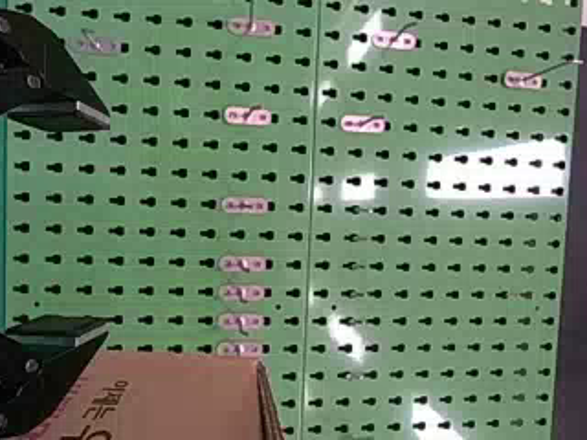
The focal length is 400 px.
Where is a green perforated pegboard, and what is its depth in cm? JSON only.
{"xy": [406, 237], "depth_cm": 72.5}
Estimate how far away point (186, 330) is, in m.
0.672
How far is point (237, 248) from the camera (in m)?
0.674
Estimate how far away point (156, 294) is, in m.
0.663
